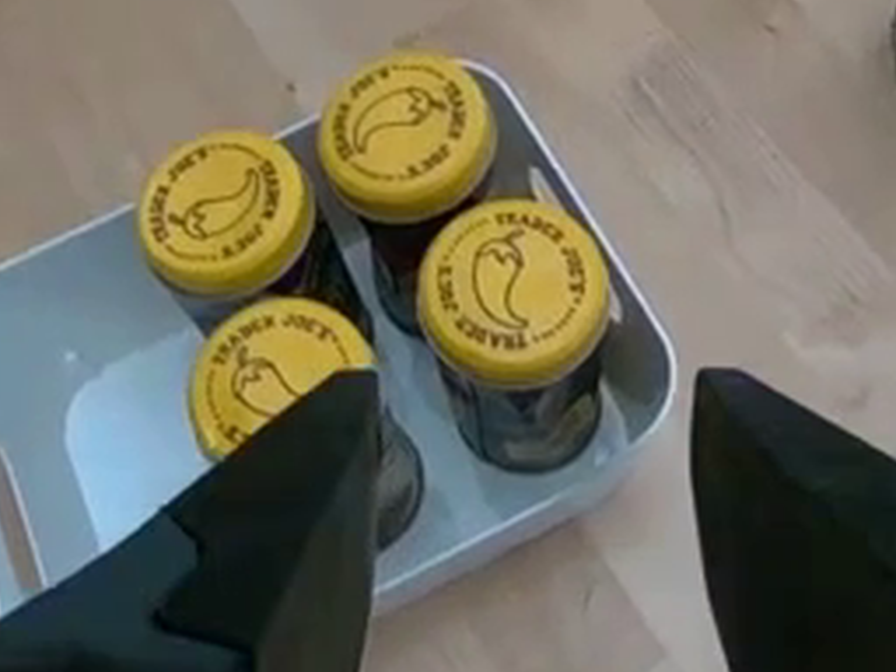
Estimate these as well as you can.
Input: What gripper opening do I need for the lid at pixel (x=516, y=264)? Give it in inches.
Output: 1.9
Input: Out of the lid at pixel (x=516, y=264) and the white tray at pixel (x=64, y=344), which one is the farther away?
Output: white tray
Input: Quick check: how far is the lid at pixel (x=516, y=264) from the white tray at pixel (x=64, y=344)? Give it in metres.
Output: 0.181
